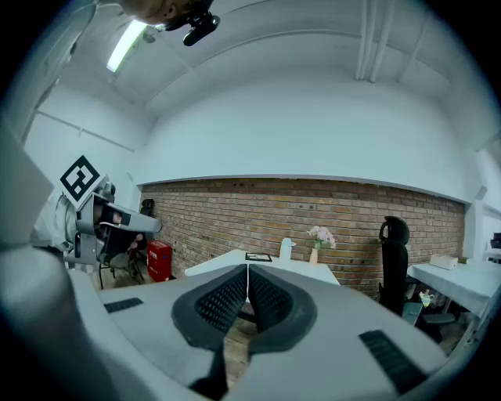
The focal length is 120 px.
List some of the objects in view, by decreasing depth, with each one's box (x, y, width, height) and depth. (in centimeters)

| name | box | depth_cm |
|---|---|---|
| red metal cabinet | [147, 240, 25, 42] | 118.8 |
| black picture frame | [245, 252, 27, 10] | 87.4 |
| white jug | [279, 238, 17, 24] | 81.4 |
| flower vase | [309, 247, 9, 18] | 75.2 |

